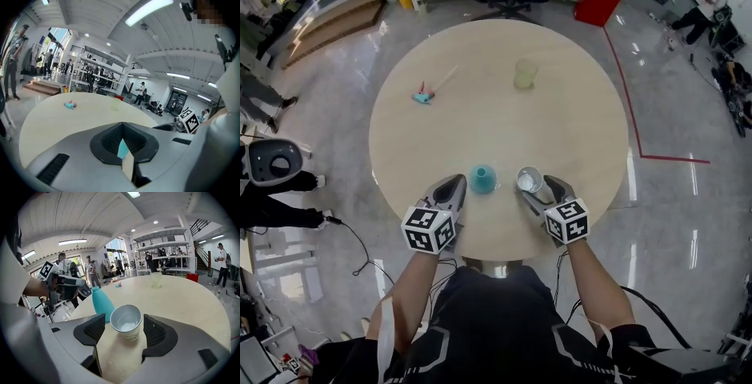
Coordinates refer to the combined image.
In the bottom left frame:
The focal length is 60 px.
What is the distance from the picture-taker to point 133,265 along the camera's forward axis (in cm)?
700.0

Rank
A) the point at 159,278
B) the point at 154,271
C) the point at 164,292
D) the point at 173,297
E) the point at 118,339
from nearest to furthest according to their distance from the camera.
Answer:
1. the point at 118,339
2. the point at 173,297
3. the point at 164,292
4. the point at 159,278
5. the point at 154,271

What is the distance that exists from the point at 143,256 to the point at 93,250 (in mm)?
3601

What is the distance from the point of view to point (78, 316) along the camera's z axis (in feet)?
0.83

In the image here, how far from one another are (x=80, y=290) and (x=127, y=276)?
2860mm

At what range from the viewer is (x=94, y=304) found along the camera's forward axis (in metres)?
0.19

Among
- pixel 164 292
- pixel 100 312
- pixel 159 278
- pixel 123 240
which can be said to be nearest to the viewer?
pixel 100 312

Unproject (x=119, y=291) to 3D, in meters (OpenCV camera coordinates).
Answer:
(-0.023, 0.028, 0.468)

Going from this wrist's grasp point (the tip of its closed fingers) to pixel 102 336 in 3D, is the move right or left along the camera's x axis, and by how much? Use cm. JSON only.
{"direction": "left", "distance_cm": 5.8}

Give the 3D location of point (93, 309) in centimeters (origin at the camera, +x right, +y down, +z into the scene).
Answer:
(-16.7, 12.7, 29.9)

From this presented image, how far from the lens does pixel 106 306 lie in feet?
0.63

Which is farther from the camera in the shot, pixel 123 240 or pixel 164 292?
pixel 123 240

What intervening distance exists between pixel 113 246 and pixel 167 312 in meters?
6.49

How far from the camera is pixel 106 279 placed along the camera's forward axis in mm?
4577

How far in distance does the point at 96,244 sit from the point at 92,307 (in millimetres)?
4567

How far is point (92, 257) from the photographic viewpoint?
11.983ft

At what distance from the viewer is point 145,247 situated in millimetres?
1559

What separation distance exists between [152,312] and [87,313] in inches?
12.93

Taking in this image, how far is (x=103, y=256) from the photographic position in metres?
4.35

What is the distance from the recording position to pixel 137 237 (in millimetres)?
1529

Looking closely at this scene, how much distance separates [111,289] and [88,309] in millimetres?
288

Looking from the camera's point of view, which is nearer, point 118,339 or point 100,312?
point 118,339

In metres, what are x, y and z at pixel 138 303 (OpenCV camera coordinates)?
(0.082, 0.077, 0.273)

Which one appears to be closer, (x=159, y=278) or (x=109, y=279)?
(x=159, y=278)

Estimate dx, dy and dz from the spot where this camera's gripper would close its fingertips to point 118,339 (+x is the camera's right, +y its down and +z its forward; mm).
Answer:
(-7, 98, 26)

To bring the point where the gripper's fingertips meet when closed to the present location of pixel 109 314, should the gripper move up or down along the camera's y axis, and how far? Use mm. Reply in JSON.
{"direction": "down", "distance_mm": 48}

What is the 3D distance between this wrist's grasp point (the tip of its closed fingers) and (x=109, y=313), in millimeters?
110
